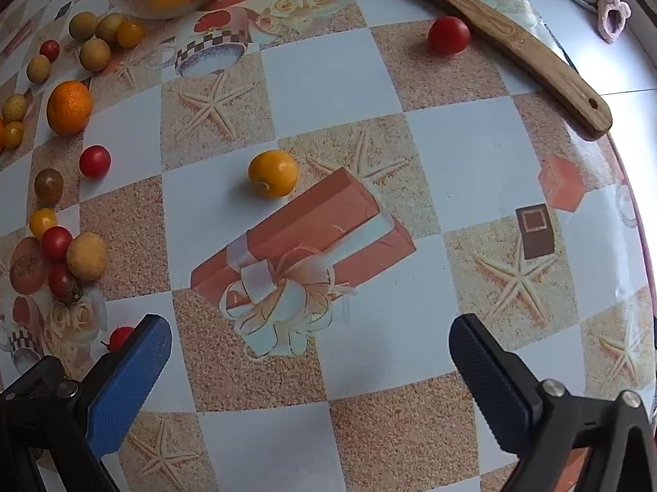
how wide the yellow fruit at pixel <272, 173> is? About 2.2 centimetres.
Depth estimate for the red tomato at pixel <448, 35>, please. About 14.5 centimetres.
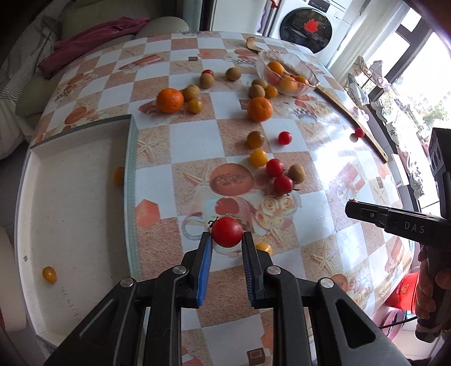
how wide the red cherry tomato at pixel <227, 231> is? About 2.2 centimetres.
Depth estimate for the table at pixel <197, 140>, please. About 21.2 centimetres.
